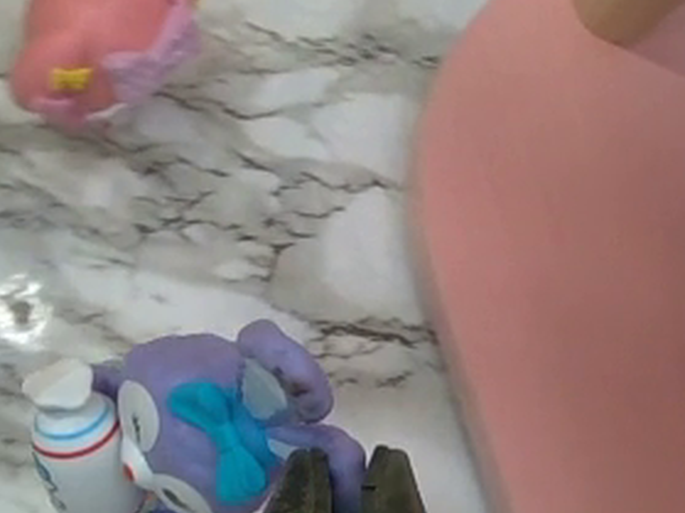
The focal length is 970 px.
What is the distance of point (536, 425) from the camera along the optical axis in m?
0.287

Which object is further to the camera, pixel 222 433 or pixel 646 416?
pixel 646 416

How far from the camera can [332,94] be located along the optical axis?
32.2 cm

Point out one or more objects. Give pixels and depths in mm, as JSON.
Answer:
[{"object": "purple bunny", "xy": [200, 440], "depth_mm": 157}]

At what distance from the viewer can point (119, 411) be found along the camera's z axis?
0.171m

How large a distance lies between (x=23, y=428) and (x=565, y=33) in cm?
20.7

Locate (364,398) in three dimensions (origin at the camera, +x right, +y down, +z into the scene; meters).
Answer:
(0.007, 0.046, 0.306)

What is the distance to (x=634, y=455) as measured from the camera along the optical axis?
0.291 m

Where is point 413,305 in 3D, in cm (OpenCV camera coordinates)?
(2.3, 1.6, 31.5)

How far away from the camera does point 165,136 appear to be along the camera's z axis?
308 mm

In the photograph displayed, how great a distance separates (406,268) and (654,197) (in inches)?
3.27

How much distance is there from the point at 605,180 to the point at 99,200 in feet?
0.516

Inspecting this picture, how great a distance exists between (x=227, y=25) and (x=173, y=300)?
0.091 metres

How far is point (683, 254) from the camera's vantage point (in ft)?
1.006

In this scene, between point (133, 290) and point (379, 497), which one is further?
point (133, 290)

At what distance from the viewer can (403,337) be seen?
1.025 ft

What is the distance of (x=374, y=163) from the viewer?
1.052ft
